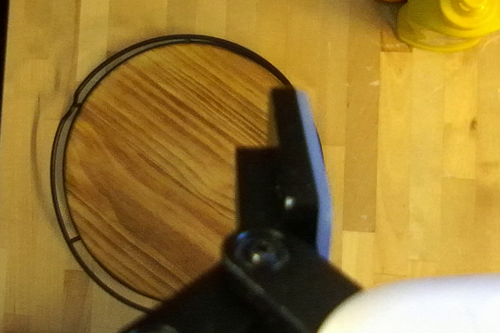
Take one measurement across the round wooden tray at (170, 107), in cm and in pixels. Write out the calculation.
Real span ≈ 24.1 cm
Edge pixels: (101, 286), (203, 36)
Span in pixels = sqrt((203 - 101)^2 + (286 - 36)^2) = 270 px
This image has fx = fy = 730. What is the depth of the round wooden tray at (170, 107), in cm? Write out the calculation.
Distance from the camera = focal length * real span / span in pixels = 730 * 24.1 / 270 = 65.2 cm
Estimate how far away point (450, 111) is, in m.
0.643
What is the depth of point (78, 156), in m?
0.663
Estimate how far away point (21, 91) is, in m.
0.703
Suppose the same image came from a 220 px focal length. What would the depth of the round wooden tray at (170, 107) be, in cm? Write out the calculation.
Distance from the camera = focal length * real span / span in pixels = 220 * 24.1 / 270 = 19.6 cm
